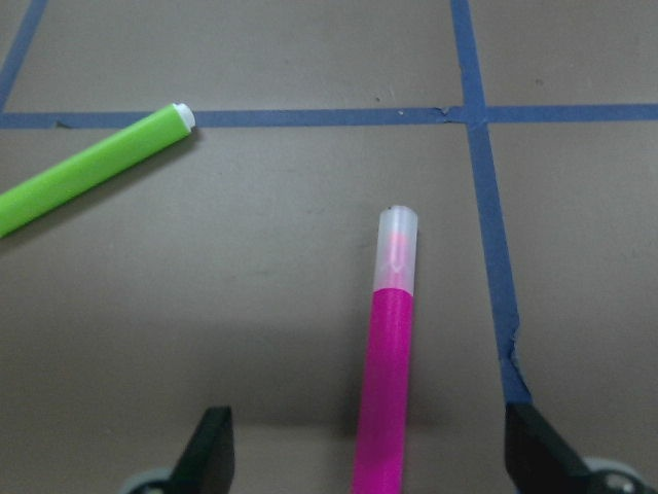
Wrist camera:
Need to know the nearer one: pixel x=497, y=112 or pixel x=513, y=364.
Pixel x=513, y=364.
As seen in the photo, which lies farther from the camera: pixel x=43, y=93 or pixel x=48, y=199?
Pixel x=43, y=93.
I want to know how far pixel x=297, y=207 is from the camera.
About 20.9 cm.
